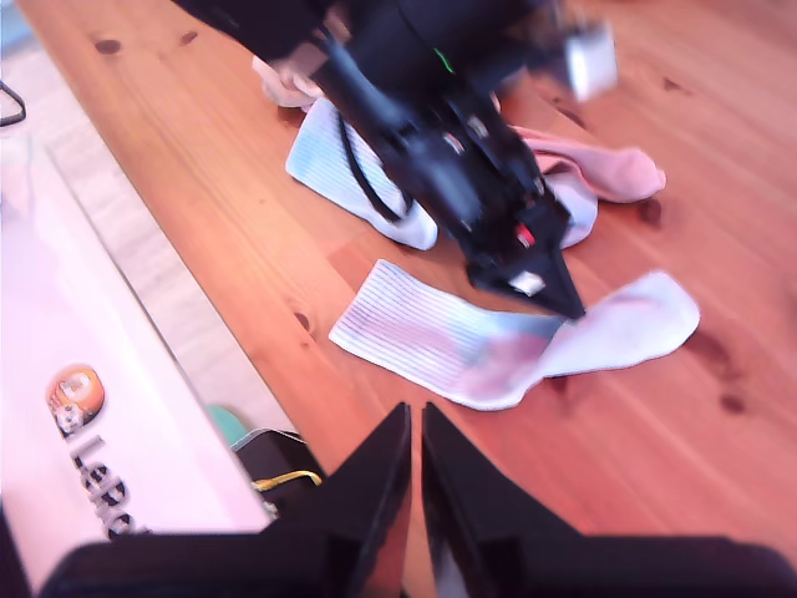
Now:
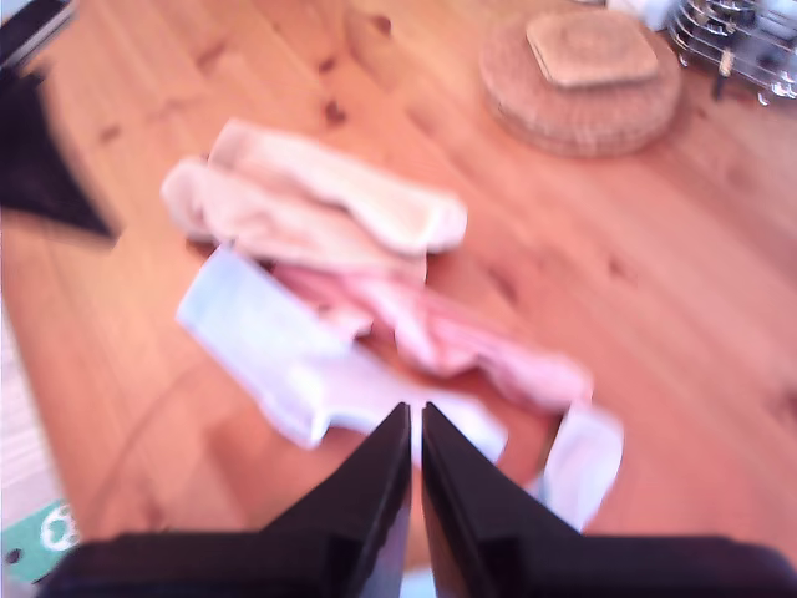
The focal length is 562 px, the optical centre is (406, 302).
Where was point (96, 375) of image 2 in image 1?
[228, 224]
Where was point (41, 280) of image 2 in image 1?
[161, 161]
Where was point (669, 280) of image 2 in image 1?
[720, 86]
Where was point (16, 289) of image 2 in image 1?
[141, 170]
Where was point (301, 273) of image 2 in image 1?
hidden
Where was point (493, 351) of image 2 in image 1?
[574, 151]
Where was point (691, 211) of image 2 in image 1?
[732, 28]
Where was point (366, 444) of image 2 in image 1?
on the gripper
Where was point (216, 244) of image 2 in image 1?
[304, 113]
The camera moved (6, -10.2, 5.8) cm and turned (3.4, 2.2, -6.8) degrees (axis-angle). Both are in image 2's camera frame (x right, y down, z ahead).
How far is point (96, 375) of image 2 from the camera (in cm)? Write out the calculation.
Same point in image 1: (228, 224)
Lens distortion: small
Corrected for the turn = (228, 224) rotated by (-3.4, -2.2, 6.8) degrees = (214, 235)
Disparity in y = 235 - 375 = -140 px
Pixels from centre = 235 - 302 = -67 px
Depth = (focal length × move down - pixels from centre × move ahead) / disparity = (562 × (-10.2) - (-67) × 5.8) / (-140) = (-5732.4 - (-388.6)) / (-140) = -5343.8 / (-140) = 38.2 cm
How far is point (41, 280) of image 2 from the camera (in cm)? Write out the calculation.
Same point in image 1: (161, 161)
Lens distortion: small
Corrected for the turn = (161, 161) rotated by (-3.4, -2.2, 6.8) degrees = (155, 165)
Disparity in y = 165 - 280 = -115 px
Pixels from centre = 165 - 302 = -137 px
Depth = (focal length × move down - pixels from centre × move ahead) / disparity = (562 × (-10.2) - (-137) × 5.8) / (-115) = (-5732.4 - (-794.6)) / (-115) = -4937.8 / (-115) = 42.9 cm
